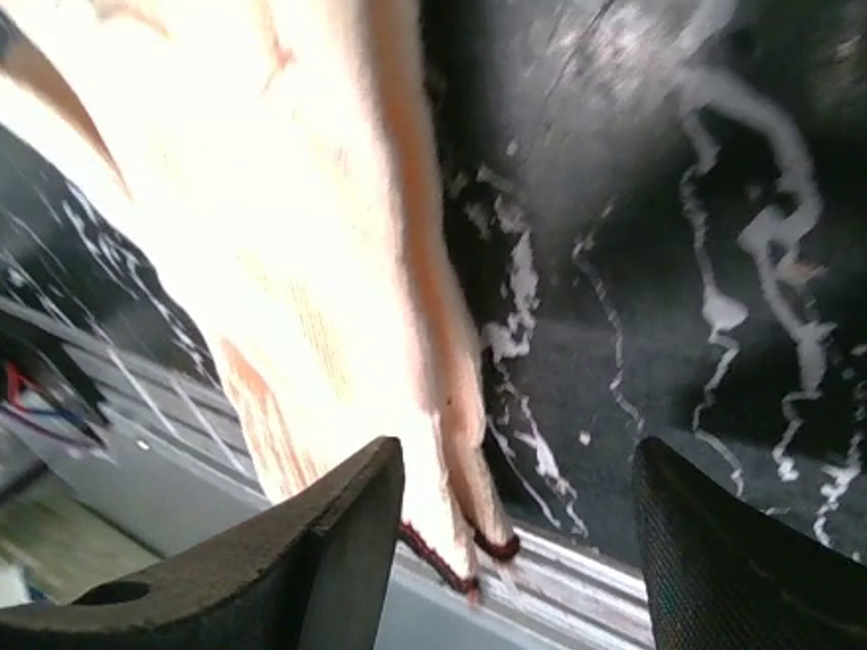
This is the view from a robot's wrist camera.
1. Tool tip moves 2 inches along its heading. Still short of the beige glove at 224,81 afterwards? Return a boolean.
False
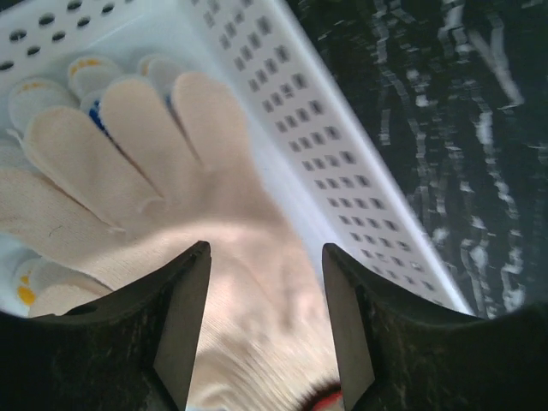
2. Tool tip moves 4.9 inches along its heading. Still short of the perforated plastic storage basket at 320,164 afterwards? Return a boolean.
False
